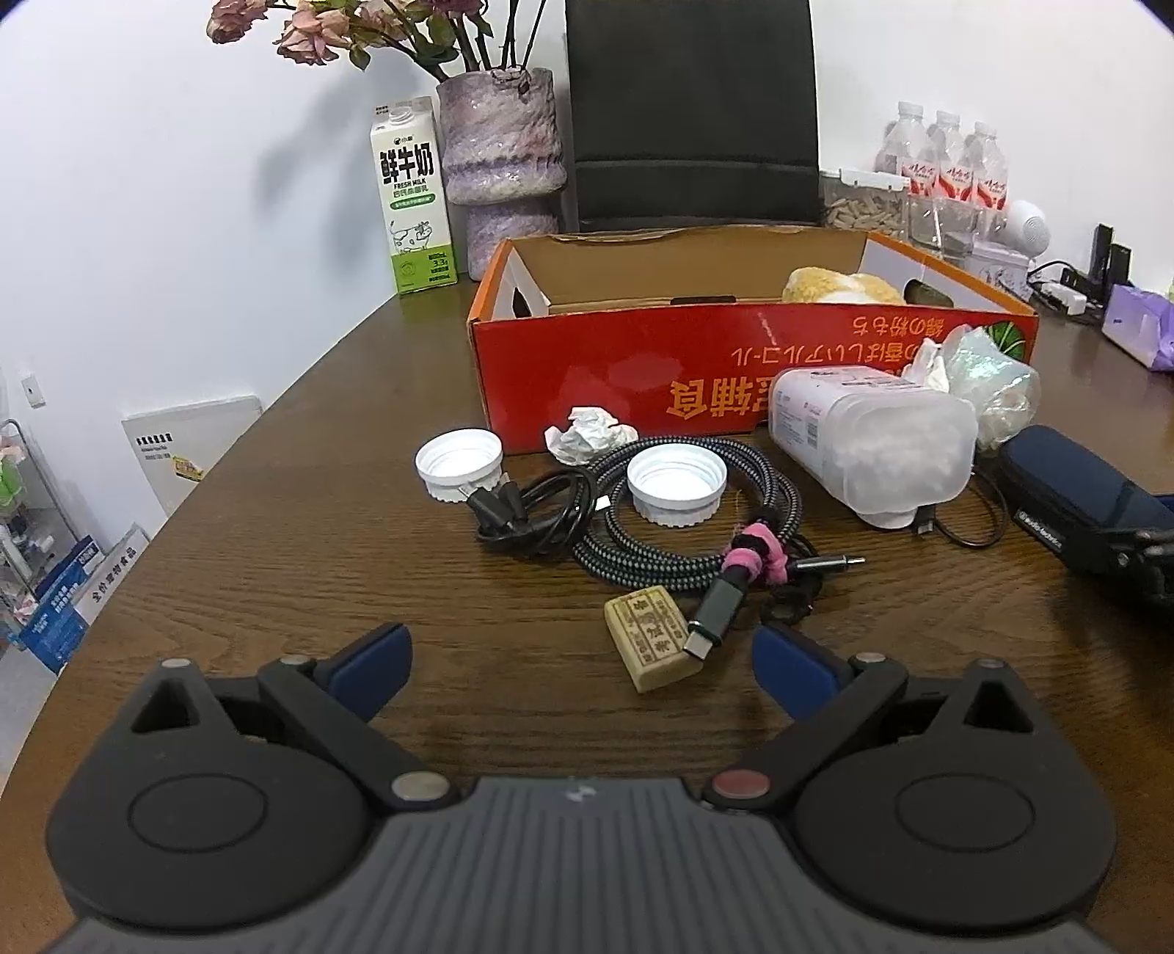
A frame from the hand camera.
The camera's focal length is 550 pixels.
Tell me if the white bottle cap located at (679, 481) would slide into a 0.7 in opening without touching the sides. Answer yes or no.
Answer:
no
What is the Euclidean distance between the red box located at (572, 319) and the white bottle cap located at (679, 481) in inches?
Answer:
about 3.3 in
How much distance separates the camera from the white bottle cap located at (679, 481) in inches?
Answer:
about 8.5 in
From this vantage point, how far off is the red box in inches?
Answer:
about 9.0 in
